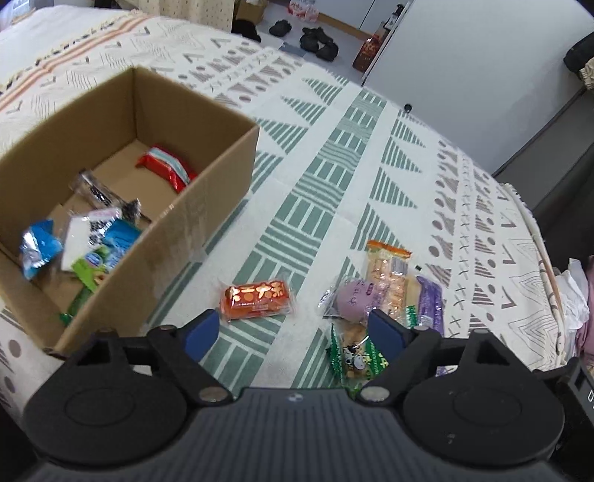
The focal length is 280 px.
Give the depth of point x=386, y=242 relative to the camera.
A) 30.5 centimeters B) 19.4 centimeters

A)

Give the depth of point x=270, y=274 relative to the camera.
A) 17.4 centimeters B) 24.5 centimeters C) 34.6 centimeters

B)

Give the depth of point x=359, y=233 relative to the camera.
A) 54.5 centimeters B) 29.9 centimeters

B)

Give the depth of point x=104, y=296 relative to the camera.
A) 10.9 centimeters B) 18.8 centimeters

A)

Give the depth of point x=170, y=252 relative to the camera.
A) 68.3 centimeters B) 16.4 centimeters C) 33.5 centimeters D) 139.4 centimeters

B)

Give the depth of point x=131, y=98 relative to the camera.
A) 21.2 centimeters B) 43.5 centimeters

A)

